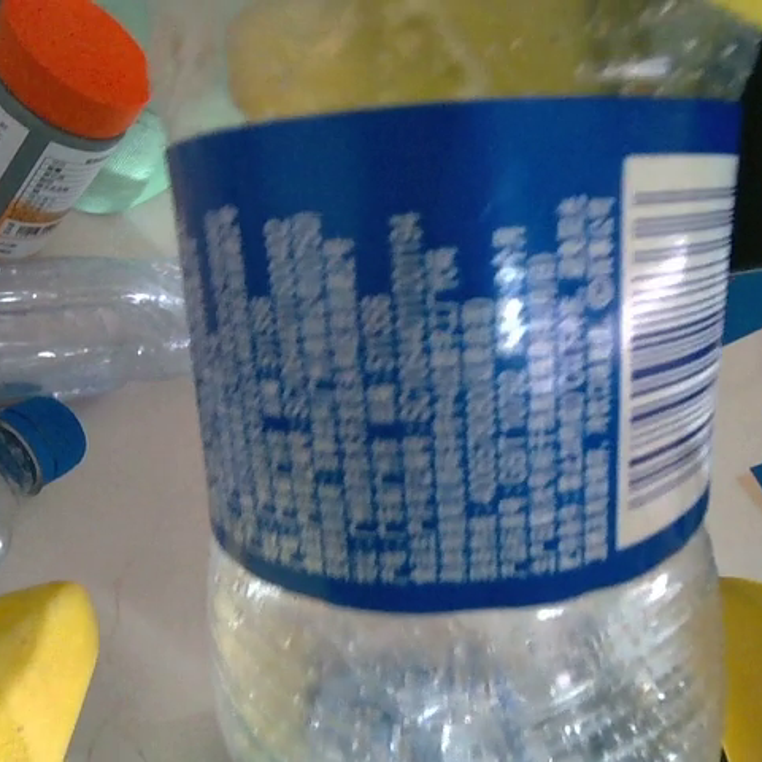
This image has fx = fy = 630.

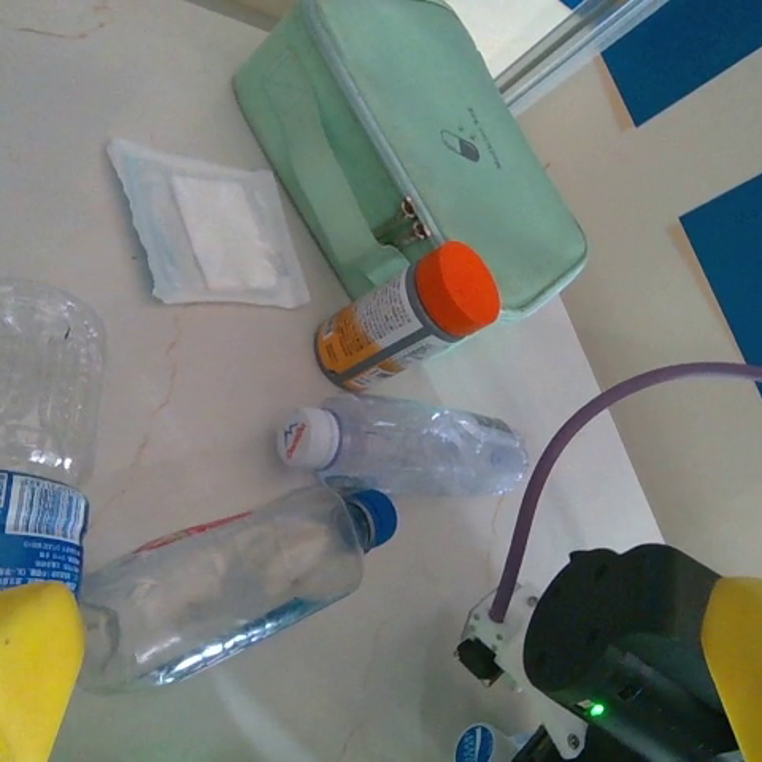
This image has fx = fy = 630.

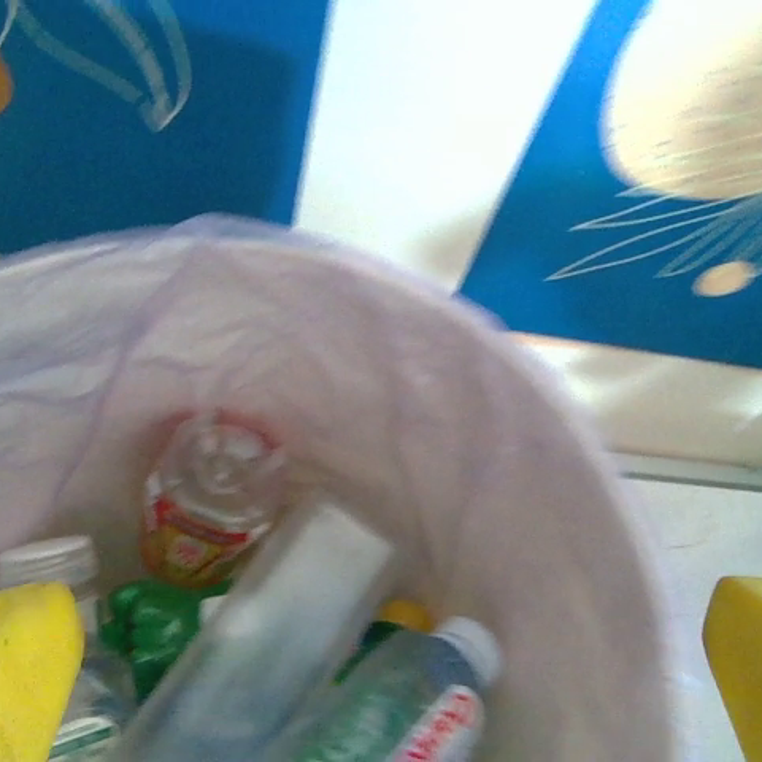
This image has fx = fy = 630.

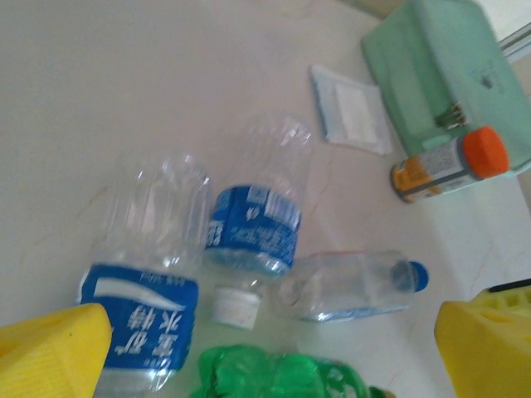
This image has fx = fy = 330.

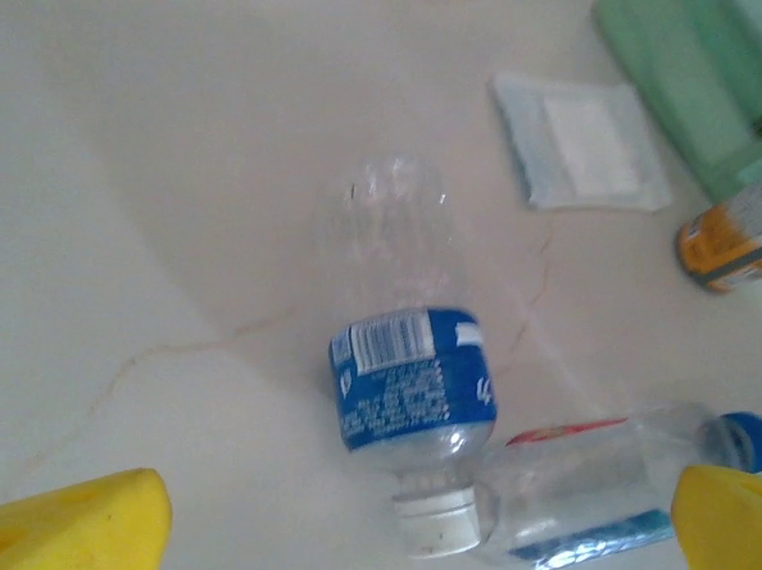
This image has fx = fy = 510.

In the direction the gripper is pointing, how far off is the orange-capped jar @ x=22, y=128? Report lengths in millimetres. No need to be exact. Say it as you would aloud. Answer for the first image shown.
One hundred fifty-eight millimetres.
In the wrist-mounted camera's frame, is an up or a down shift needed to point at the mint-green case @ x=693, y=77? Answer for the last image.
Up.
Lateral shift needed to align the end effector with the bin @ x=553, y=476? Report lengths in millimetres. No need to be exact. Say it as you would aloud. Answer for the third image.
Sixty-two millimetres to the right.
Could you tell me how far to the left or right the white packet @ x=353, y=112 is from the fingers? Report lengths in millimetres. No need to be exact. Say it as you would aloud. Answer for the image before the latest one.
One hundred millimetres to the right.
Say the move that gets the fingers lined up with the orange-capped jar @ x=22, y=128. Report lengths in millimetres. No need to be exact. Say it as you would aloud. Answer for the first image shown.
One hundred twenty-five millimetres to the left, fifty-eight millimetres up.
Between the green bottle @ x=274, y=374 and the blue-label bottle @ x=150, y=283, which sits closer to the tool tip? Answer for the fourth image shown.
The blue-label bottle.
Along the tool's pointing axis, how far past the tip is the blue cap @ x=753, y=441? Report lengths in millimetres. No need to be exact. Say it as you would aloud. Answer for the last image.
One hundred twenty-one millimetres.
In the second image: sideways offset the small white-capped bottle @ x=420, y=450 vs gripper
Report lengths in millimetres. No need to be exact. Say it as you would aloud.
Nineteen millimetres to the right.
